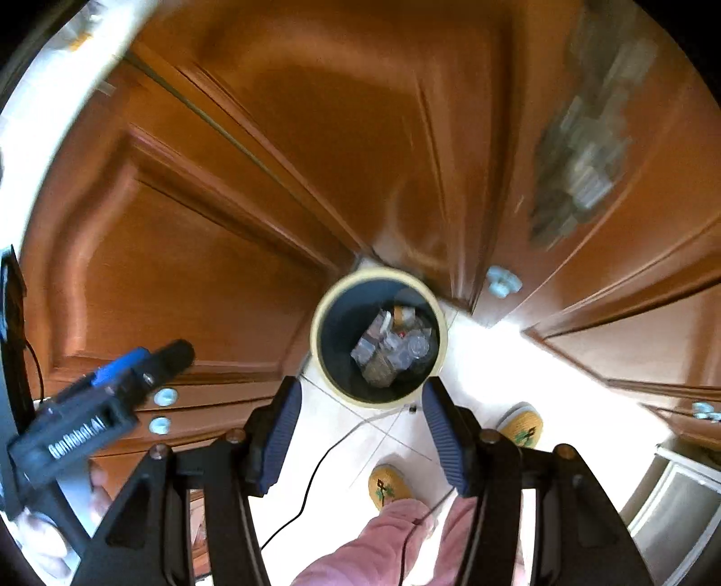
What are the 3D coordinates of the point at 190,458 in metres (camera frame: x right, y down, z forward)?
(-0.054, 0.047, 0.065)

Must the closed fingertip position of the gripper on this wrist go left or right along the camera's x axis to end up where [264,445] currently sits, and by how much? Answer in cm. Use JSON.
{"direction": "left", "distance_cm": 3.2}

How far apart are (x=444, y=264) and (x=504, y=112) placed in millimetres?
276

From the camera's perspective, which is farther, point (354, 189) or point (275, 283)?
point (275, 283)

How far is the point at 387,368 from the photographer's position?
0.573 m

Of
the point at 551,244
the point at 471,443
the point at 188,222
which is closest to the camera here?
the point at 471,443

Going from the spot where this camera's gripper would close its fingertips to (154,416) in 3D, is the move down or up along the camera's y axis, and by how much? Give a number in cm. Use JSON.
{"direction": "down", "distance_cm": 13.9}

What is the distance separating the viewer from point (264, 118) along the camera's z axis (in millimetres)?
184

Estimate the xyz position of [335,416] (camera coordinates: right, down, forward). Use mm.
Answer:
(-71, 293, 711)

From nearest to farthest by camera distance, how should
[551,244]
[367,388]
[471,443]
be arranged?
[471,443] < [551,244] < [367,388]

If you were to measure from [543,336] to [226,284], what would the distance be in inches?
22.02

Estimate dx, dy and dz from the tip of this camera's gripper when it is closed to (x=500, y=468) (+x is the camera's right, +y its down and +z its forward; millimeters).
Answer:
(37, 7, -70)

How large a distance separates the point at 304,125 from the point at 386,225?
177 millimetres

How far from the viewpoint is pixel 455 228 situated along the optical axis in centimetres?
21.9

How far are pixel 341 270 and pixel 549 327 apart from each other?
1.561 feet

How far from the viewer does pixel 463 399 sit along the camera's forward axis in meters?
0.608

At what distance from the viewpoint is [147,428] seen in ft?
1.059

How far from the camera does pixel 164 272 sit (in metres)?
0.283

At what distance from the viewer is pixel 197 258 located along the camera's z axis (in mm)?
322

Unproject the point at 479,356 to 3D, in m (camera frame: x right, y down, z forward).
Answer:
(0.283, 0.113, 0.610)

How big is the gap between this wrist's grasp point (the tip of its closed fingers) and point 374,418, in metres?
0.600

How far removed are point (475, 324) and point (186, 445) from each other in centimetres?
70.2

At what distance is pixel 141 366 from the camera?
0.374 ft

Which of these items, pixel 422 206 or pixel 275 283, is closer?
pixel 422 206

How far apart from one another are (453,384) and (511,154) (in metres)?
0.603

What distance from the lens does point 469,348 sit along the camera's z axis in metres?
0.622
